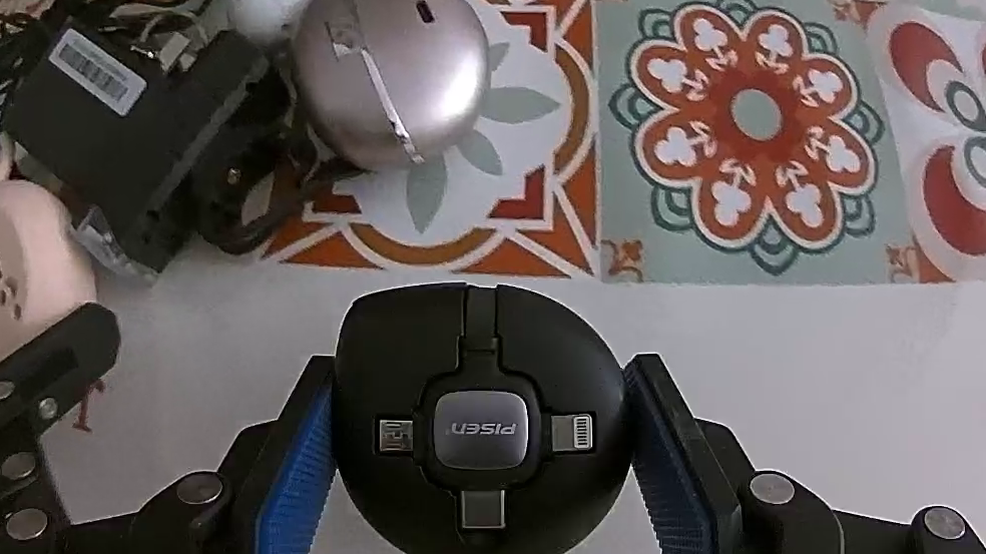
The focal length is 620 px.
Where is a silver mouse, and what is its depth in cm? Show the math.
Pixel: (388, 52)
Endpoints: (298, 92), (486, 42)
Apparent size = √((486 − 298)² + (92 − 42)²) = 195 px
Physical size ≈ 4.9 cm
Distance = focal length × physical size / apparent size = 620 × 4.9 / 195 = 15.6 cm
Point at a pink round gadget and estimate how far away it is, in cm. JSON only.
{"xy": [4, 273], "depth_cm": 12.8}
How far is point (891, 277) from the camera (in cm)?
14.2
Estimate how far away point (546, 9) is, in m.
0.183
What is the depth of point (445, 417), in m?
0.098
